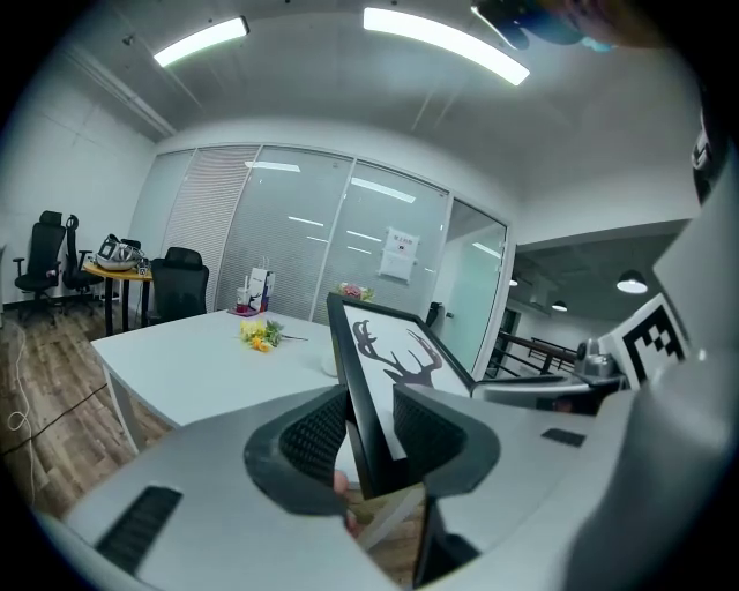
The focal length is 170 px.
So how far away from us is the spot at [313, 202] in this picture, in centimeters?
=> Depth: 155.2 centimeters.
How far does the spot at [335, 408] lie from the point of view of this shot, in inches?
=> Looks like 3.6 inches.
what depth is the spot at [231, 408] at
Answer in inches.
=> Looks like 11.2 inches.
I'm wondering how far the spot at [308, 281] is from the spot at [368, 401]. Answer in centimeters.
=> Best guess: 159.9 centimeters.
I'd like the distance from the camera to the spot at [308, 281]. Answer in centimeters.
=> The spot at [308, 281] sits about 159.2 centimeters away.
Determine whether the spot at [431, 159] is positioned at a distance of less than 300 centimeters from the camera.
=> Yes.
